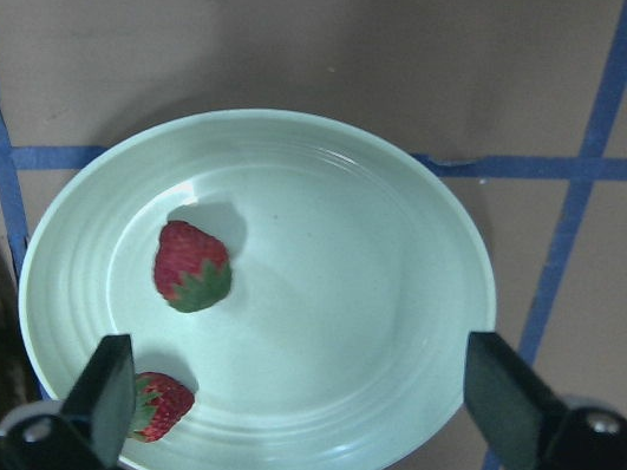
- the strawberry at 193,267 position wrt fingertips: 4 centimeters left, then 0 centimeters up, then 6 centimeters forward.
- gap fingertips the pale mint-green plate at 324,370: 11 centimeters.
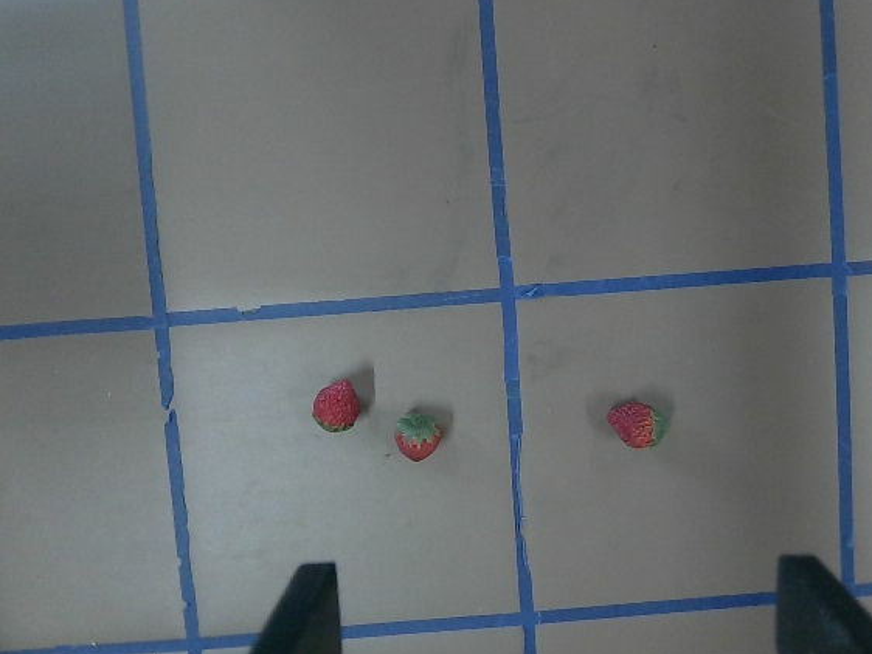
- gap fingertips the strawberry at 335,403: 34 centimeters.
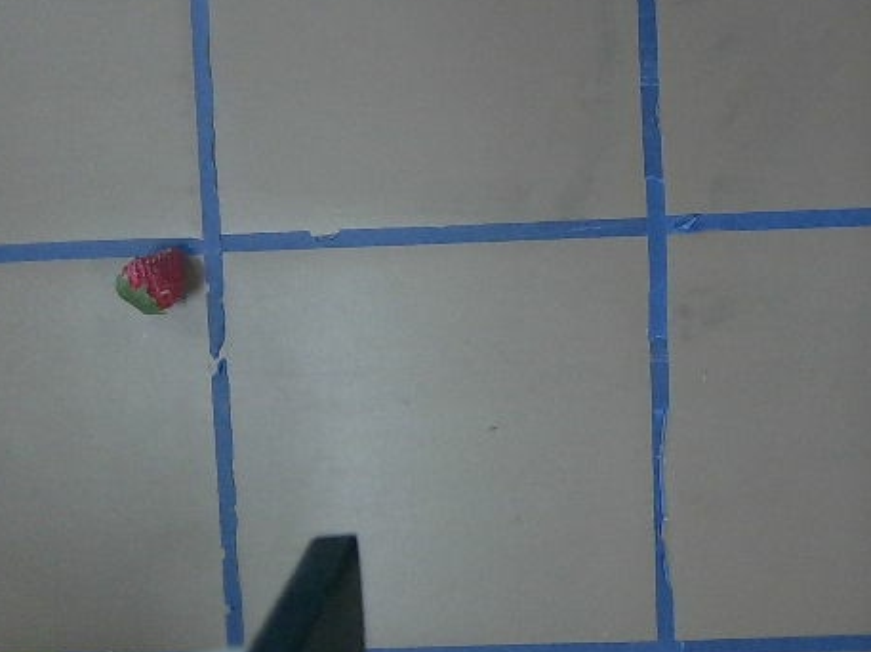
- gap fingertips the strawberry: 37 centimeters.
